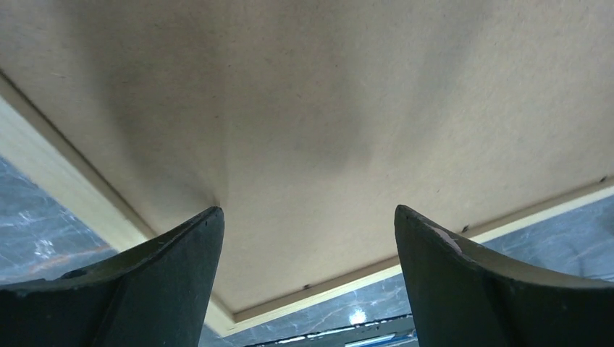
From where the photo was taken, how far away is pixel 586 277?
470 mm

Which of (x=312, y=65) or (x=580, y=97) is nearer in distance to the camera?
(x=312, y=65)

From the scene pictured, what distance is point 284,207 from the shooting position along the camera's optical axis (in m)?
0.176

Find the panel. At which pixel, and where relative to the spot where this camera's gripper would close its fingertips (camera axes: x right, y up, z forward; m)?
[326, 108], offset (0.008, 0.048, -0.009)

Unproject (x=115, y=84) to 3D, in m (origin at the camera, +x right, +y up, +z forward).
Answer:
(-0.070, 0.032, 0.111)

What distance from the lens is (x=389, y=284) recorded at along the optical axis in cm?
29.0

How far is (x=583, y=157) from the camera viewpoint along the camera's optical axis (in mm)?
219

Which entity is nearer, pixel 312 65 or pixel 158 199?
pixel 312 65

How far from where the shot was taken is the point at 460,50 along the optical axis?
139 millimetres

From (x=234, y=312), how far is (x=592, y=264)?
0.495 meters

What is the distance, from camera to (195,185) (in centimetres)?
14.9

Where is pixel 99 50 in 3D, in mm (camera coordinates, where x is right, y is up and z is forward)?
(-70, 41, 102)

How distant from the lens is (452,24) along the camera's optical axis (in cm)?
13.0

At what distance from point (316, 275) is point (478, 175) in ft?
0.438

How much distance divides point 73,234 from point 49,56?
9.0 centimetres

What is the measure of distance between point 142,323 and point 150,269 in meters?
0.013

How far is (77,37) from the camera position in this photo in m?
0.099
